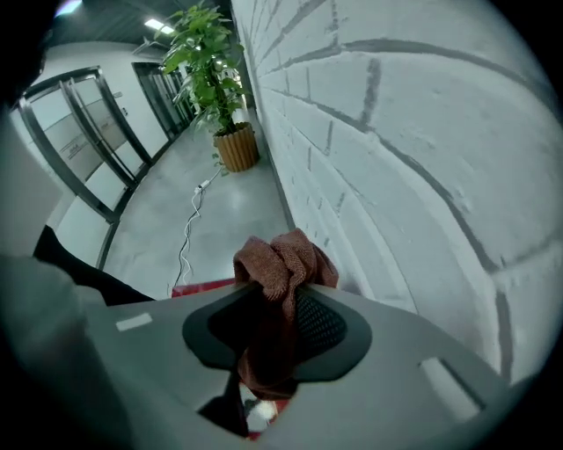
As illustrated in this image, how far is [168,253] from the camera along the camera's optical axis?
792 mm

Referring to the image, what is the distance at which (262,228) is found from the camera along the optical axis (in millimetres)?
757

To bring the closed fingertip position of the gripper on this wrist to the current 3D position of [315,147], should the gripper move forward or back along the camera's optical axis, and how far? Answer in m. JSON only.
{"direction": "forward", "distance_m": 0.068}

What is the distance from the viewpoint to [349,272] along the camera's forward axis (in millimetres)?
164

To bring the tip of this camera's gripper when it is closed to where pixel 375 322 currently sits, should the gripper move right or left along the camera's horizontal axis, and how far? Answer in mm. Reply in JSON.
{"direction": "right", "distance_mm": 54}

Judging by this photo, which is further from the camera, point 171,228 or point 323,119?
point 171,228

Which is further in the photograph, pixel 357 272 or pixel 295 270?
pixel 357 272

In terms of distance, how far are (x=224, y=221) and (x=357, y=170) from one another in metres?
0.863

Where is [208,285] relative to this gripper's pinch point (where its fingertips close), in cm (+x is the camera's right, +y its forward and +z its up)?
(-7.8, 2.8, -2.0)

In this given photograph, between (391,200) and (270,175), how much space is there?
0.998m

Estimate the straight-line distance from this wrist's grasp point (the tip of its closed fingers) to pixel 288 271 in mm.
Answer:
21

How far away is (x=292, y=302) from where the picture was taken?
9.5 cm

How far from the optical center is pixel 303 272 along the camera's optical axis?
9.8cm

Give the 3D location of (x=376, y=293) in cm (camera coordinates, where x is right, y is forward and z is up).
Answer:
(9.4, 10.6, -7.0)

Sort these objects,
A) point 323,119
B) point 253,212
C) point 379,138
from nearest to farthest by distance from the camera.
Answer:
point 379,138
point 323,119
point 253,212

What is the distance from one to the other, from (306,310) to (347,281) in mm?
127

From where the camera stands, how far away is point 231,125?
92.8 cm

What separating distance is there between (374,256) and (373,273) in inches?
0.80

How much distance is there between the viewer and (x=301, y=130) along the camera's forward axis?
20.8 centimetres

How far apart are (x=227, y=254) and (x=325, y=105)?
30.12 inches

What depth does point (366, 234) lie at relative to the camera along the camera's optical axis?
0.111 m

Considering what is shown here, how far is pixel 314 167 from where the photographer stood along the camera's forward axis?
8.03 inches

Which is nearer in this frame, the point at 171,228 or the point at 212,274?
the point at 212,274

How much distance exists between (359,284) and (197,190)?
1.344 m

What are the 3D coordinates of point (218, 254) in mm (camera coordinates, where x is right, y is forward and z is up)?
(-367, 725, -190)

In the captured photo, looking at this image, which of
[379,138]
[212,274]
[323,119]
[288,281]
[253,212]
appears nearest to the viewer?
[379,138]

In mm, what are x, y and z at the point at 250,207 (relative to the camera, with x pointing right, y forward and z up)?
(-205, 859, 94)
